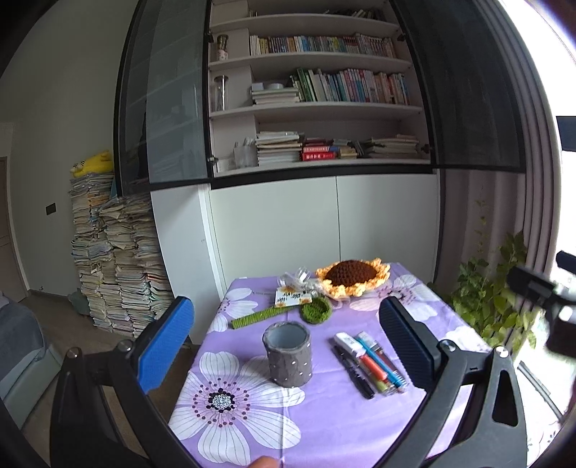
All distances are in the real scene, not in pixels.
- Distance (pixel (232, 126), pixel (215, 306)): 31.9 inches
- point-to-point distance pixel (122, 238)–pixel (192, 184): 25.2 inches
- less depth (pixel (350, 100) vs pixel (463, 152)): pixel (463, 152)
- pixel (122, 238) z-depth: 36.5 inches
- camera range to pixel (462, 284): 23.4 inches
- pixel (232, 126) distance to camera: 34.5 inches
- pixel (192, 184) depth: 26.6 inches
